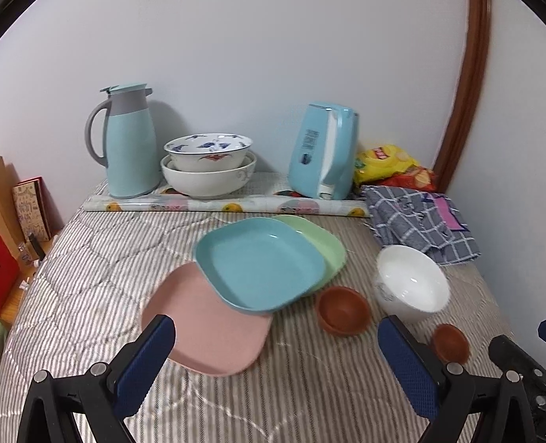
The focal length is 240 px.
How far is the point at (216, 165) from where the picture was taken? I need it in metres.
Roughly 0.421 metres
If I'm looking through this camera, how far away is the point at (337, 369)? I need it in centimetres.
Roughly 23.0 centimetres
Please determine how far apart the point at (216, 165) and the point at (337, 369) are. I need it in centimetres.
Roughly 37.2 centimetres
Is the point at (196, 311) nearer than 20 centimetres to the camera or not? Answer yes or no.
No
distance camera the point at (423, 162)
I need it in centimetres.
Roughly 65.1 centimetres
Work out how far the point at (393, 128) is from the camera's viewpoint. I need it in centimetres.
Roughly 58.5 centimetres
